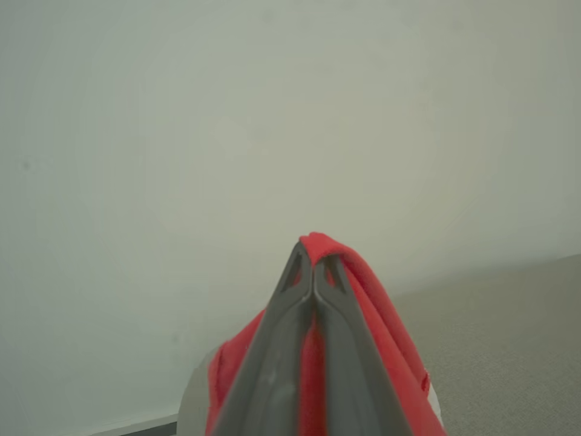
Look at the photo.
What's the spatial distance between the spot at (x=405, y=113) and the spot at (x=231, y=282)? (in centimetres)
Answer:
about 43.6 centimetres
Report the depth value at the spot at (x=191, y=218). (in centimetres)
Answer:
about 50.5 centimetres
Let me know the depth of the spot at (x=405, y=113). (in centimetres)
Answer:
about 51.3 centimetres
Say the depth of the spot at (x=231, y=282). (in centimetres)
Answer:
about 55.3 centimetres
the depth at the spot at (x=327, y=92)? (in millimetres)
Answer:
about 482 millimetres
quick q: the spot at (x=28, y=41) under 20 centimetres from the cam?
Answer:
no
